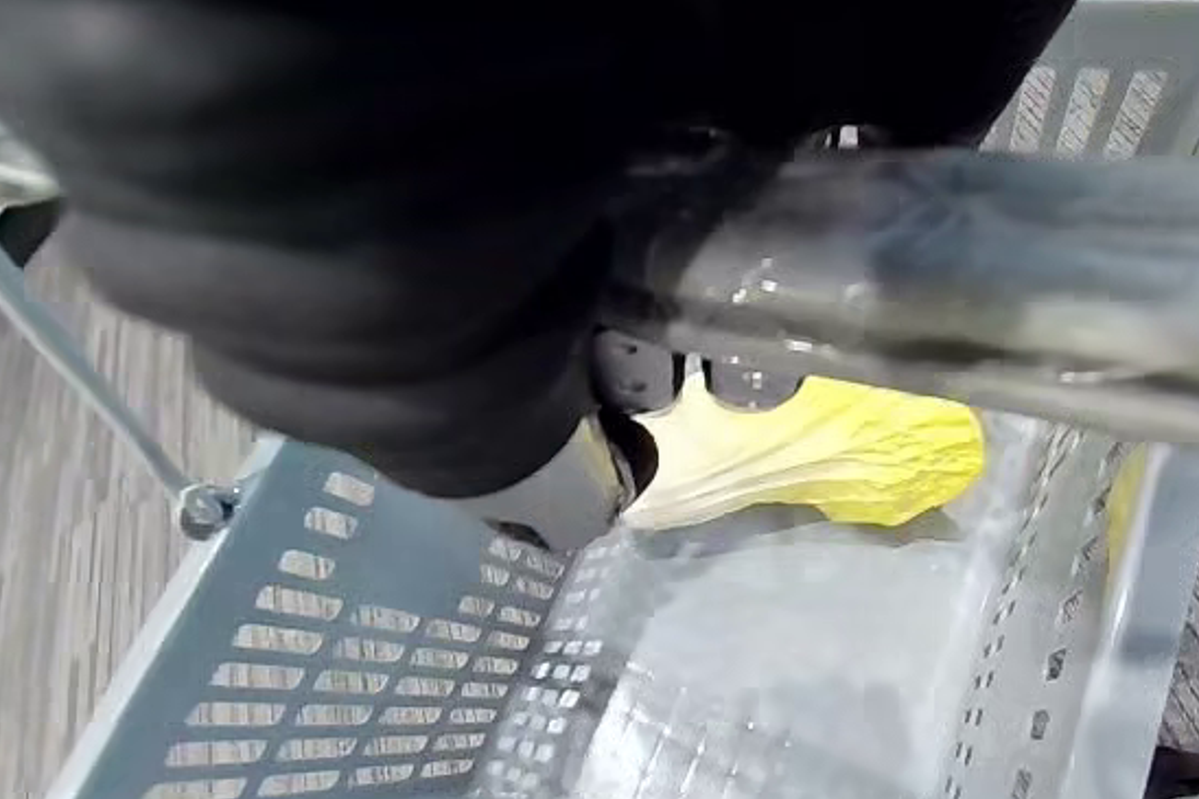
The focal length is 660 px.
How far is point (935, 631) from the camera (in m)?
0.309
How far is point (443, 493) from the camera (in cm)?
8.7
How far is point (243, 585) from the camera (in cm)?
24.6
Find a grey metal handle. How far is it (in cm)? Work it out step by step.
Pixel: (1003, 298)
Edges: (975, 407), (1024, 155)
Size in pixels = √((1024 - 975)² + (407 - 155)²) = 257 px
Actual size ≈ 2.3 cm
Depth = focal length · actual size / size in pixels = 660 · 2.3 / 257 = 5.9 cm
